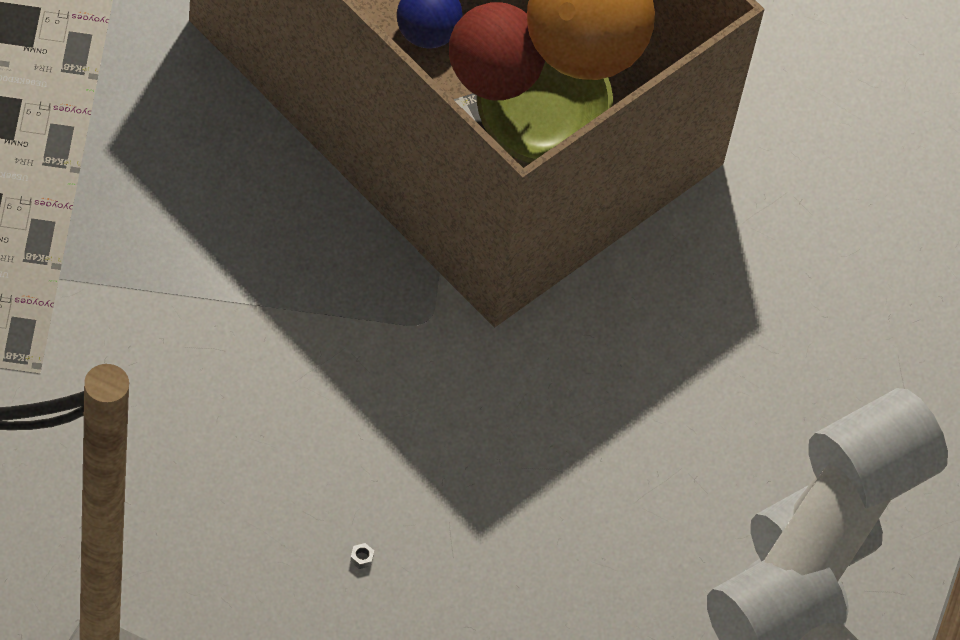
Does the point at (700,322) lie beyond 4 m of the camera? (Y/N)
N

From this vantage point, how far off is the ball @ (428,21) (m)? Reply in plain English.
The depth at the ball @ (428,21) is 2.53 m.

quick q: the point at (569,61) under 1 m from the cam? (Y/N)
N

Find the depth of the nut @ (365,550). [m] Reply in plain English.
The depth at the nut @ (365,550) is 2.36 m.

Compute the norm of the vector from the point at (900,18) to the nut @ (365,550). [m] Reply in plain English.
Measured point to point, the point at (900,18) and the nut @ (365,550) are 0.55 m apart.

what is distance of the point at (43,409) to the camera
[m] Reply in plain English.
By my estimate, the point at (43,409) is 2.01 m from the camera.

